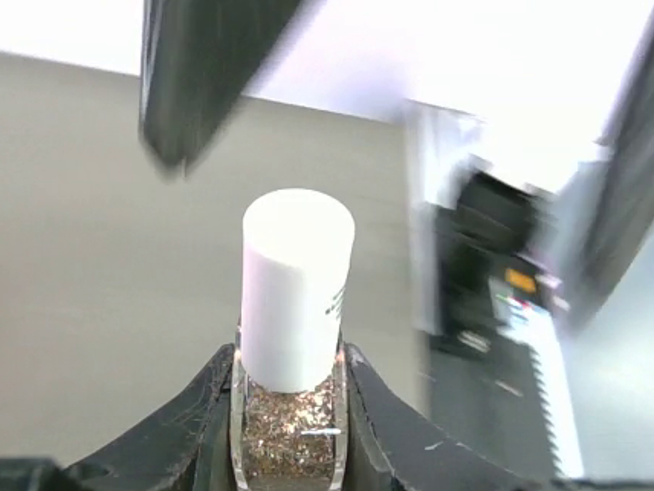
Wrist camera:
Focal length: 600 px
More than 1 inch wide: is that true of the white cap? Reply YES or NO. NO.
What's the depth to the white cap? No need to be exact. Roughly 3 inches.
